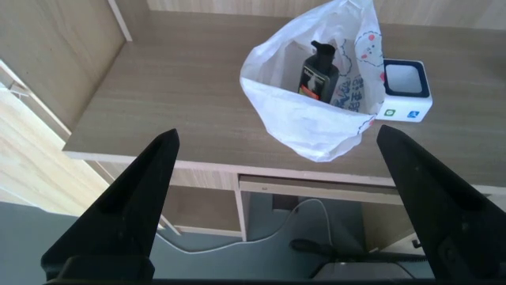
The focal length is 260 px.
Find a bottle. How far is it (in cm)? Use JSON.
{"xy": [320, 72], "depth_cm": 45.3}
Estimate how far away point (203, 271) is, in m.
1.020
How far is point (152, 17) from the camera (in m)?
0.714
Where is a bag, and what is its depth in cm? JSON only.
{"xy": [319, 127], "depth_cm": 42.3}
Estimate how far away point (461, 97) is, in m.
0.571
